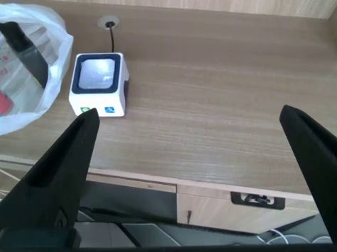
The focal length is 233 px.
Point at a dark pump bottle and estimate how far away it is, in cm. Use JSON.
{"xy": [22, 52], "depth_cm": 42.2}
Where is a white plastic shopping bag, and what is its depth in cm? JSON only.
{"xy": [15, 122], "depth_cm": 41.0}
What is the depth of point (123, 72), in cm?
45.4
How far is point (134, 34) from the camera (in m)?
0.588
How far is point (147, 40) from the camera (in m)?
0.577
